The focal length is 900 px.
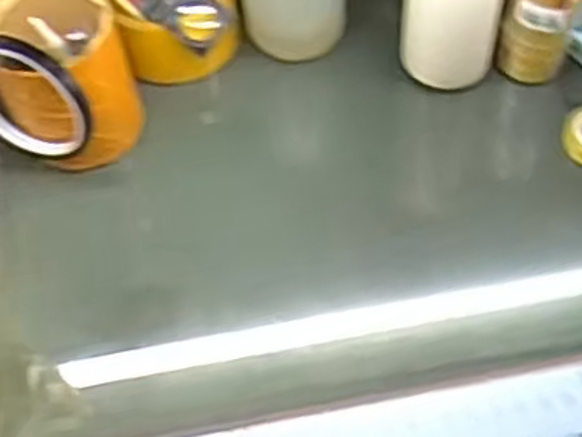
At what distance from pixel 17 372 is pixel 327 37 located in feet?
1.012

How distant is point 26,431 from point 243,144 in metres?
0.286

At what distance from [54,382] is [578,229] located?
1.123 feet

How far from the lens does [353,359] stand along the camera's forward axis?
549 millimetres

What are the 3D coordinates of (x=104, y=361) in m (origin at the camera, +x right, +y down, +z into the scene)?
(-0.112, 0.086, 0.561)

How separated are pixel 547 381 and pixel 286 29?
0.991ft

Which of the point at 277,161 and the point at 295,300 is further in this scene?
the point at 277,161

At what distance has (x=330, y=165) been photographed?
2.339ft

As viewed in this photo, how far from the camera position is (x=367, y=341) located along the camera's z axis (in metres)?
0.554

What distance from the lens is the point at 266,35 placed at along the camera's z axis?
0.655 meters

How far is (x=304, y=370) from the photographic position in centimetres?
54.9

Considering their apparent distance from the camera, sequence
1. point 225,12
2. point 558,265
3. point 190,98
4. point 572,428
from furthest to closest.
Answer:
point 190,98 → point 225,12 → point 558,265 → point 572,428

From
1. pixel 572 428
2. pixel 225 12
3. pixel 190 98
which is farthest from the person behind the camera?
pixel 190 98

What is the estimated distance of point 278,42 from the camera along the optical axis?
65.5 centimetres

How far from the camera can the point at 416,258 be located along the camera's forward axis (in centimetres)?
58.5

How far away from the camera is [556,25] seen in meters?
0.580

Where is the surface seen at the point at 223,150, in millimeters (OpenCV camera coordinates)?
(-53, -55, 732)

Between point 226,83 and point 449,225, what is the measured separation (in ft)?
0.741

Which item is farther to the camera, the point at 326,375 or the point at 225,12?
the point at 225,12

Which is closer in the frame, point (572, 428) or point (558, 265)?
point (572, 428)

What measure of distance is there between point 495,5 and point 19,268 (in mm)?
352

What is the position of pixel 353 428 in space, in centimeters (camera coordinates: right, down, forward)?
(3.6, 11.8, 51.0)

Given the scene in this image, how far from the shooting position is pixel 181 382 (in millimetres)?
556
